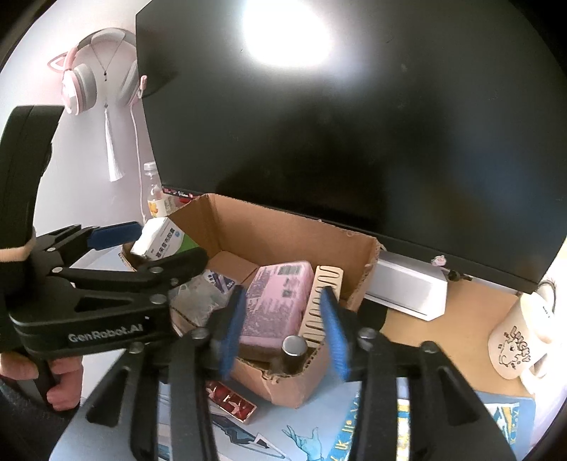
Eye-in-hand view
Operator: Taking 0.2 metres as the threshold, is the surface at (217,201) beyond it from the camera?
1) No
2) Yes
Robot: 2
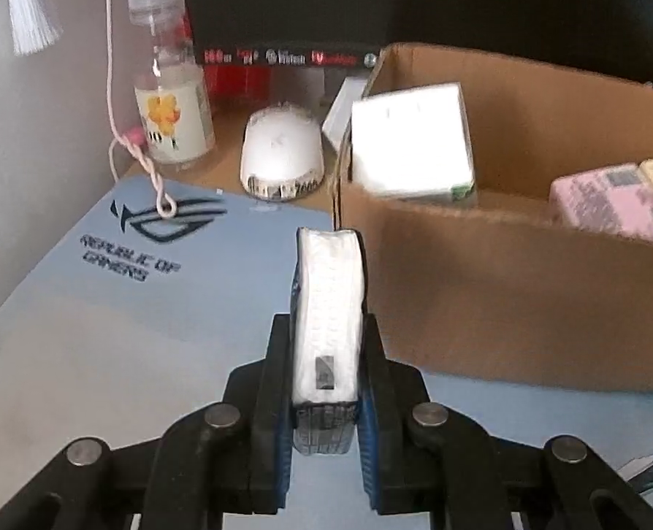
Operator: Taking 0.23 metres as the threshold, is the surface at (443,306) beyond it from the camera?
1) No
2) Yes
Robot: 1
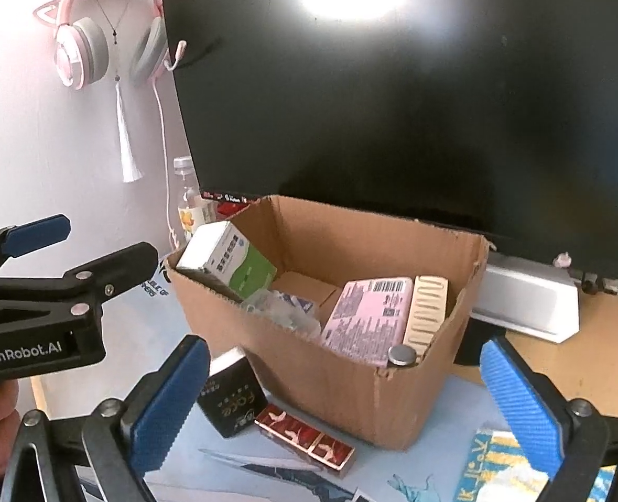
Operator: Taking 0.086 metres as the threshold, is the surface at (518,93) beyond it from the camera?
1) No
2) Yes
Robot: 2
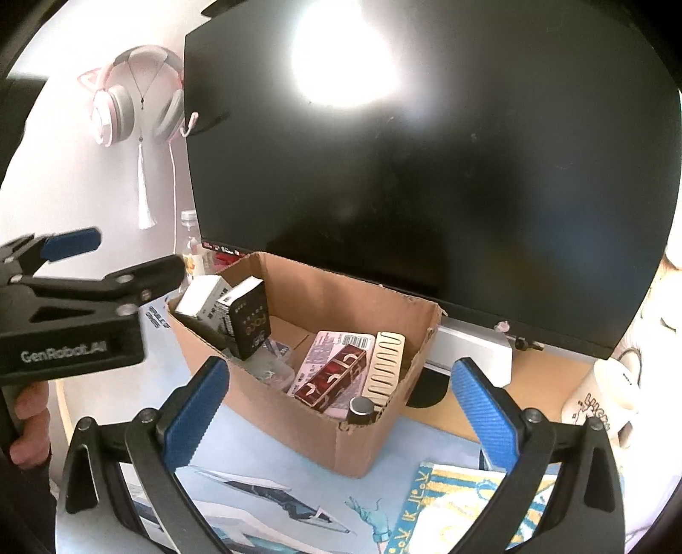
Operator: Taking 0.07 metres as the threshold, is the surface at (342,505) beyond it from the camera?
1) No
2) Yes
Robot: 2
